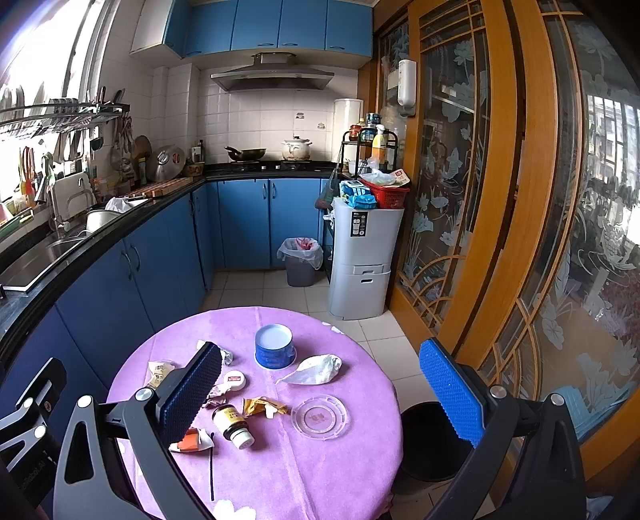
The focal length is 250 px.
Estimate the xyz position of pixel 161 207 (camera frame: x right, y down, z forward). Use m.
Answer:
(-0.687, -0.273, 0.870)

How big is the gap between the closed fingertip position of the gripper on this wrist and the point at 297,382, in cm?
30.4

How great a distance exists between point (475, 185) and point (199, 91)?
7.293 feet

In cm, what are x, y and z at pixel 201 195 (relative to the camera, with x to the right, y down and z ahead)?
(-77.7, -48.8, 141.0)

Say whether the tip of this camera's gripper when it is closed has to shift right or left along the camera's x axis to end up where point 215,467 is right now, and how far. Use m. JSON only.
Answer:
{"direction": "left", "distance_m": 0.153}

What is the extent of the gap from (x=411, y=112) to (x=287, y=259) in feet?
4.073

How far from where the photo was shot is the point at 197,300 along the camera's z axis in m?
1.388

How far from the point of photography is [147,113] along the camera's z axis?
3.947 ft

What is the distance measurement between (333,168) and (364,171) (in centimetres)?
67.9

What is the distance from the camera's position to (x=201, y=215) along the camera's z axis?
145.3 cm

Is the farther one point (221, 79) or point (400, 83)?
point (221, 79)

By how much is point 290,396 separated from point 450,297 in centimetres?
85.3

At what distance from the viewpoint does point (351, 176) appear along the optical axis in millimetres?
1406

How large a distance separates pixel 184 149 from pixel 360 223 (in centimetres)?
154.1

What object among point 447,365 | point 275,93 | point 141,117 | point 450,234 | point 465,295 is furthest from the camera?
point 275,93

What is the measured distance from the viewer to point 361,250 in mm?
1271

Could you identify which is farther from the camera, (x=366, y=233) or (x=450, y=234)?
(x=366, y=233)

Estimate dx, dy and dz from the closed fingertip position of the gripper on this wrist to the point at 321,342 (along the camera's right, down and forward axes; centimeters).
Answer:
(-0.1, 11.4, 37.0)

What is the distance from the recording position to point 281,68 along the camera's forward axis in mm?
1299

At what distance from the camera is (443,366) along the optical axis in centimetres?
8.6

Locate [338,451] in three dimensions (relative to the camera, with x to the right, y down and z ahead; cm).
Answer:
(2.6, 26.8, 29.2)

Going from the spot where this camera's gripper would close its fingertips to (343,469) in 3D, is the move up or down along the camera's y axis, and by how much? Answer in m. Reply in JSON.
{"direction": "down", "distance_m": 0.247}

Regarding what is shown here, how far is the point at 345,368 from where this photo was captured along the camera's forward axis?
1.439 ft

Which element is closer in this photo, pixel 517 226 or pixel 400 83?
pixel 517 226

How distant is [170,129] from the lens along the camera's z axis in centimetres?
146.2

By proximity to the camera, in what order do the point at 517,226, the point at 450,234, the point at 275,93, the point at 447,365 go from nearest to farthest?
the point at 447,365 → the point at 517,226 → the point at 450,234 → the point at 275,93

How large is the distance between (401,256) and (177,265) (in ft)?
4.035
